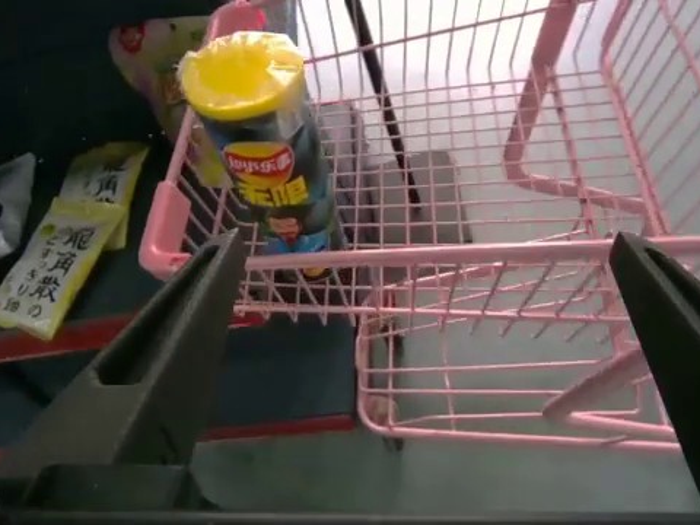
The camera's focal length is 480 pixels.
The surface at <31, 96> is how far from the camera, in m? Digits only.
0.68
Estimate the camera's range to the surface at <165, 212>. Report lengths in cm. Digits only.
36
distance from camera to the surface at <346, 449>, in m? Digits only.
0.97
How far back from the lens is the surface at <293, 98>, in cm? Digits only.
27
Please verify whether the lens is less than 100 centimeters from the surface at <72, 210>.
Yes.
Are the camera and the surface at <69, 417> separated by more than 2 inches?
Yes.
